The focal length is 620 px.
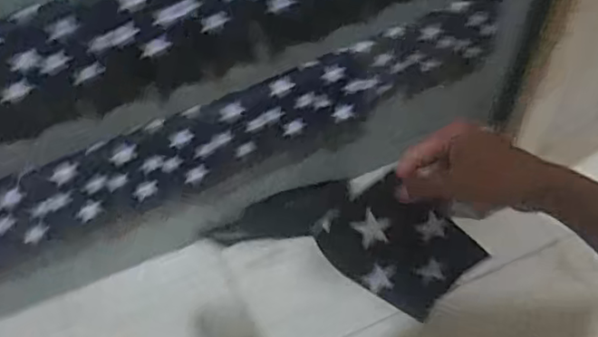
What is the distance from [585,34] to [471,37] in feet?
1.164

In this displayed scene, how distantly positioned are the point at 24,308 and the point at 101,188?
0.574m

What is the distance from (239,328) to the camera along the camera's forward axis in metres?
1.492

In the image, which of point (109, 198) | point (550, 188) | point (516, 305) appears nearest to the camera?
point (550, 188)

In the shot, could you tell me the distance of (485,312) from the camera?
1.501 meters

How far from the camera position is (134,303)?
4.853 feet

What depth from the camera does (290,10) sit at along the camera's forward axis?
39.45 inches

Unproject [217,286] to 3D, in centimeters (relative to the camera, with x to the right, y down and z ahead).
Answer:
(-19.5, 28.5, 150.2)

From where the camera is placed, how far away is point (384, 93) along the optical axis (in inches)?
50.05

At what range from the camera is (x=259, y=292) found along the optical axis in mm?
1516

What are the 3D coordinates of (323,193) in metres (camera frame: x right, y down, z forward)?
(0.068, 0.068, 1.701)

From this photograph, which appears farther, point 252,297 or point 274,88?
point 252,297

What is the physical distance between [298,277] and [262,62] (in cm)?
59.5

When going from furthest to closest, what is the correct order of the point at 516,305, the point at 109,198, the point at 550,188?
the point at 516,305
the point at 109,198
the point at 550,188

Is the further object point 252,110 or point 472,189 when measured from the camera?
point 252,110

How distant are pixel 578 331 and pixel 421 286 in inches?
41.16

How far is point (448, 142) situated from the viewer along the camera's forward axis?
51.3 centimetres

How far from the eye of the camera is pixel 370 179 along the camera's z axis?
1.758m

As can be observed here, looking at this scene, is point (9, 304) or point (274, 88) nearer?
point (274, 88)

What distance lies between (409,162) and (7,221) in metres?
0.827

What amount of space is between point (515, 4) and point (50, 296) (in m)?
1.250

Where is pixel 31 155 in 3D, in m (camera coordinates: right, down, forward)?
(-0.485, -0.024, 1.142)

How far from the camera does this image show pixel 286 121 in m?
1.179
